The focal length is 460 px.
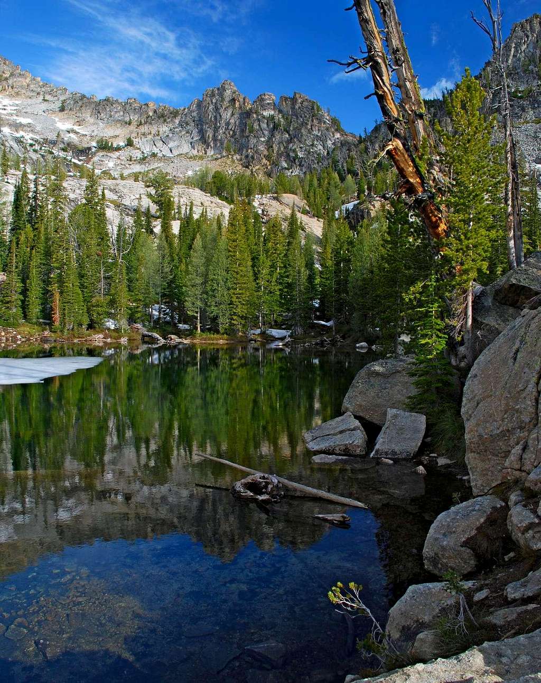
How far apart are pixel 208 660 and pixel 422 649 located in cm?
317

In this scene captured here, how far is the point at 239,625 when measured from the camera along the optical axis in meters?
7.12

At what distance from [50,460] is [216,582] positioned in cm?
935

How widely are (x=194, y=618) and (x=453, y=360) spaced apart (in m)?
14.8

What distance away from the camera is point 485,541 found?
7.52 meters

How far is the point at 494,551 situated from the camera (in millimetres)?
7363

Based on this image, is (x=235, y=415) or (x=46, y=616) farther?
(x=235, y=415)

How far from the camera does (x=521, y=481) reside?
7.92 m

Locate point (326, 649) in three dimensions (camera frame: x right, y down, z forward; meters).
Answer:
(0.79, 4.39, 6.59)

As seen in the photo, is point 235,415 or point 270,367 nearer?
point 235,415

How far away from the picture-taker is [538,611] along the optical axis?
4641 millimetres

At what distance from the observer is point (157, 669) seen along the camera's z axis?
6.24m

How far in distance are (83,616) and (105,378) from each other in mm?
27832

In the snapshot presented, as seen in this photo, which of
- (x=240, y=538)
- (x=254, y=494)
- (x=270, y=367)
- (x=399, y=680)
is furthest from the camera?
(x=270, y=367)

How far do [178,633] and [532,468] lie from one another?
628cm

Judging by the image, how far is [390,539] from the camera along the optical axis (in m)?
9.98

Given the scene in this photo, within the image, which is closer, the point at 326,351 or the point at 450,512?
the point at 450,512

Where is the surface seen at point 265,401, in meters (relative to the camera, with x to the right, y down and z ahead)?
(-0.28, 3.39, 26.23)

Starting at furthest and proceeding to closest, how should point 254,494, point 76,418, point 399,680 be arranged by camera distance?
point 76,418 > point 254,494 > point 399,680

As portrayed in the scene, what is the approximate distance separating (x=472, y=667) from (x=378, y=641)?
311cm

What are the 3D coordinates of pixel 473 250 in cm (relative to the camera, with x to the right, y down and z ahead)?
(734, -329, 1675)

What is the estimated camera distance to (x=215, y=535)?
1012 centimetres

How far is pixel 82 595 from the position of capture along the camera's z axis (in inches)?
312
